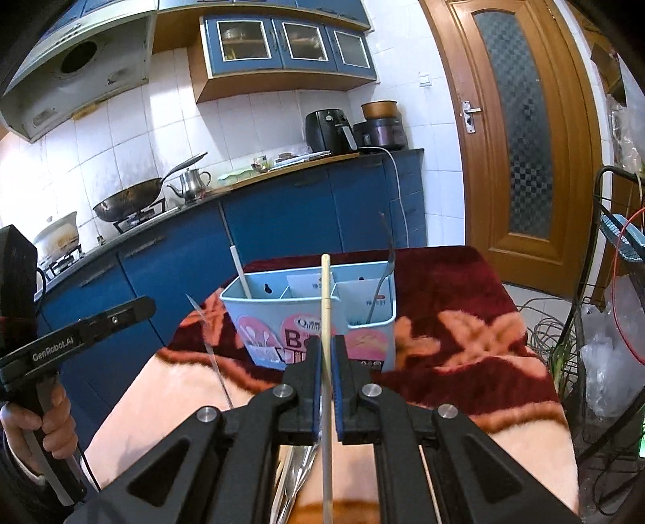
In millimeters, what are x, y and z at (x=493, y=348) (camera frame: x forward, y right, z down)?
(250, 214, 86)

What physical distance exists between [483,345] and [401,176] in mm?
1233

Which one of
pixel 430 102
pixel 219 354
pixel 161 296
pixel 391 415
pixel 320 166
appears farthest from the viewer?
pixel 430 102

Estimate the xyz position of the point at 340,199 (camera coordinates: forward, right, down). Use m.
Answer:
(1.046, 0.077, -0.353)

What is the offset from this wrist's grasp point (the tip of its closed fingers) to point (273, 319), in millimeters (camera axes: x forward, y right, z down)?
(122, -53, 4)

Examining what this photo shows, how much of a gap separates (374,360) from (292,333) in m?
0.093

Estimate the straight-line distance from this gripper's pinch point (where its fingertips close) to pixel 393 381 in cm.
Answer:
15.3

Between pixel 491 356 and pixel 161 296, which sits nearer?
pixel 491 356

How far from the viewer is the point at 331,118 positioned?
1093 millimetres

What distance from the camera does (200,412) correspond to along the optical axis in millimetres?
65

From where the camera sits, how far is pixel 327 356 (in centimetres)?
12.0

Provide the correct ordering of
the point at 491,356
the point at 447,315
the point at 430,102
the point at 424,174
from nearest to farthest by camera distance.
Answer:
1. the point at 491,356
2. the point at 447,315
3. the point at 430,102
4. the point at 424,174

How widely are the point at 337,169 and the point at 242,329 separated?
0.901 m

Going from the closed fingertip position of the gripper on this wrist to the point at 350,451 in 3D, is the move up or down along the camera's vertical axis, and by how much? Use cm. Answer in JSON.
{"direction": "down", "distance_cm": 11.7}

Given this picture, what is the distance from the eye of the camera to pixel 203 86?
76.2cm

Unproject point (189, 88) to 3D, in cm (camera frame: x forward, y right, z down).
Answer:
(86.4, -70.4, -100.6)

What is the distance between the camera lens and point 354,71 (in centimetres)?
109.4

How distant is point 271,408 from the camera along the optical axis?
0.232 feet

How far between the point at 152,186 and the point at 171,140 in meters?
0.426

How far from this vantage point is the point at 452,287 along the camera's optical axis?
0.360 meters

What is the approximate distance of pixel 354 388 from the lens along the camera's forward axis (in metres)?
0.086

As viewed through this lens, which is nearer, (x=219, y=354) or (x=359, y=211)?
(x=219, y=354)

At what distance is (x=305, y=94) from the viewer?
1.270 metres

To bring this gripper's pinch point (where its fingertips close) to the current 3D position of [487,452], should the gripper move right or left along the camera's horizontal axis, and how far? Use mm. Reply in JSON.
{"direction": "right", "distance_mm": 46}

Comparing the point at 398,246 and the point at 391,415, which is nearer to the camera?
the point at 391,415

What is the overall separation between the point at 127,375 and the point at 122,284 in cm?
34.2

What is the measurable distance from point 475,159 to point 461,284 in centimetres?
108.5
